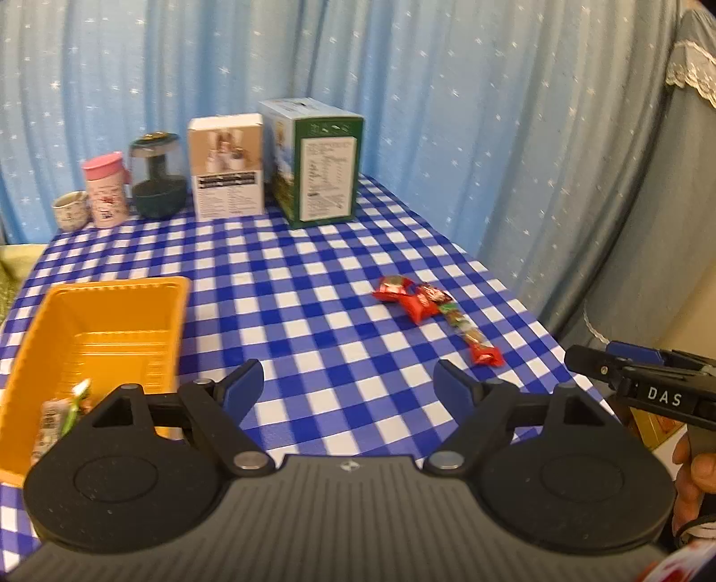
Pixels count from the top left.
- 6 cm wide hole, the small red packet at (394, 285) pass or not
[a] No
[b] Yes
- b
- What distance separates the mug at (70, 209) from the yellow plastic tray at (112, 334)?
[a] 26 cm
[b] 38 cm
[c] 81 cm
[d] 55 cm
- b
